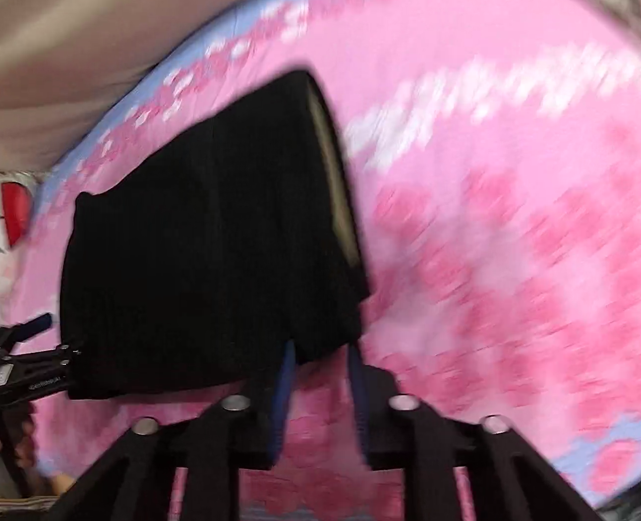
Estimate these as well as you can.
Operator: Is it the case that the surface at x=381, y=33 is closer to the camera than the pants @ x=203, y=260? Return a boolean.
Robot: False
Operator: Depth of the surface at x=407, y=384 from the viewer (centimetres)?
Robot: Roughly 16.3 cm
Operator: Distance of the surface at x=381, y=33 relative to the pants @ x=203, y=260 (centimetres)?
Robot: Roughly 30.6 cm
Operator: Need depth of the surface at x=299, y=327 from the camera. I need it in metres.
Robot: Roughly 0.172 m
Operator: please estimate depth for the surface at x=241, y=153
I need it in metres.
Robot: Roughly 0.193 m
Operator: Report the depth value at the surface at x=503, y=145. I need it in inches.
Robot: Roughly 7.2 in
